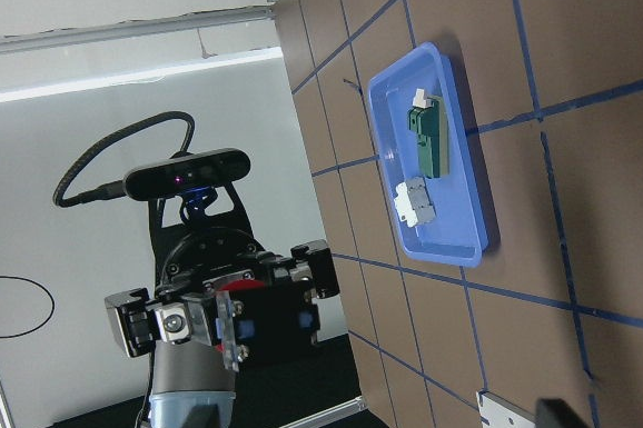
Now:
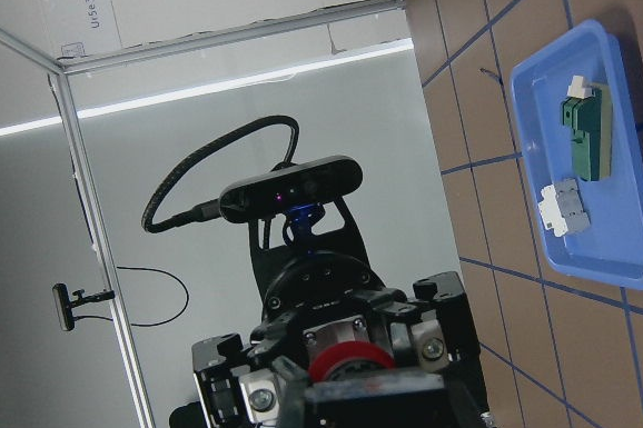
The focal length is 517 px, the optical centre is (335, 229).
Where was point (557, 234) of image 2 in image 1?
[410, 224]
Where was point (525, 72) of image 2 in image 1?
[380, 84]
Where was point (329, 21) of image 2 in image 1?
[200, 26]
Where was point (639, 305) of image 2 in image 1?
[474, 281]
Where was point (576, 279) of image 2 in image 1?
[427, 264]
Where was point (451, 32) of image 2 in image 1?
[316, 44]
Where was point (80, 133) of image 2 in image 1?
out of view
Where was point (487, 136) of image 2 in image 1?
[351, 140]
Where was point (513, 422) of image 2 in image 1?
[382, 401]
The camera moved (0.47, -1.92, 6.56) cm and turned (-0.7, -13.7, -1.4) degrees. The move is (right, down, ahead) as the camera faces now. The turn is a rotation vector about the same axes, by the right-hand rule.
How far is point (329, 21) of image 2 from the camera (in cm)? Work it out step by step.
Match in image 1: (200, 26)
Lens distortion: small
Corrected for the turn = (200, 26) rotated by (0.7, 13.7, 1.4) degrees = (331, 23)
Disparity in x = 331 - 329 = 2 px, too small to triangulate
Estimated depth ~ 135.9 cm
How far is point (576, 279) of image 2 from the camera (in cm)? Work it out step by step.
Match in image 1: (427, 264)
Lens distortion: small
Corrected for the turn = (427, 264) rotated by (0.7, 13.7, 1.4) degrees = (562, 264)
Disparity in y = 264 - 279 = -15 px
Pixels from centre = 264 - 229 = 35 px
Depth = (focal length * move down - pixels from centre * move ahead) / disparity = (517 * (-1.92) - 35 * 6.56) / (-15) = (-992.64 - 229.6) / (-15) = -1222.24 / (-15) = 81.5 cm
